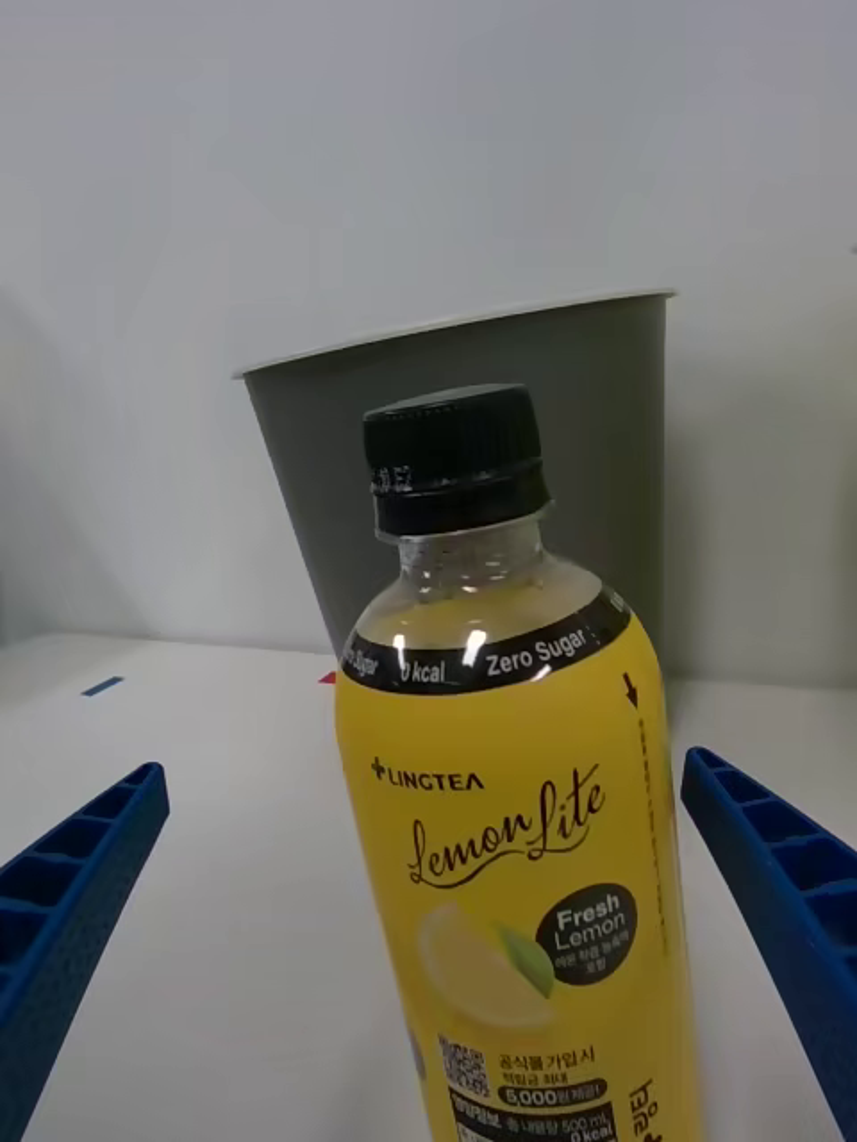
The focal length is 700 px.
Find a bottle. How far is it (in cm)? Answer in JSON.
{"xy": [520, 841], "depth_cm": 11.1}
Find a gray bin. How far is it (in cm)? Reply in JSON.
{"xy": [604, 446], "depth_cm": 27.9}
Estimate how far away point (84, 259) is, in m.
0.578
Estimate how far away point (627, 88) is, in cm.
35.1
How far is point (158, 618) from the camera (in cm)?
72.5
